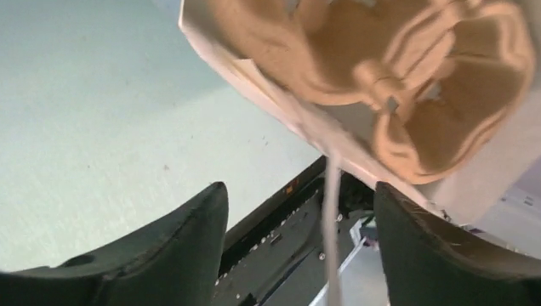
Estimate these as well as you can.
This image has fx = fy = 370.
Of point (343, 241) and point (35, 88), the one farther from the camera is point (343, 241).
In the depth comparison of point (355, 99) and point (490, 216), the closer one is point (355, 99).
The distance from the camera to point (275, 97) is 147 millimeters.
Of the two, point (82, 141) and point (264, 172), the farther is point (264, 172).
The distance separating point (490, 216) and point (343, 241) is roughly 190 millimeters.
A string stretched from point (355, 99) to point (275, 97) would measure 42 millimeters.
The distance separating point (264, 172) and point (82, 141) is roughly 182 millimeters.
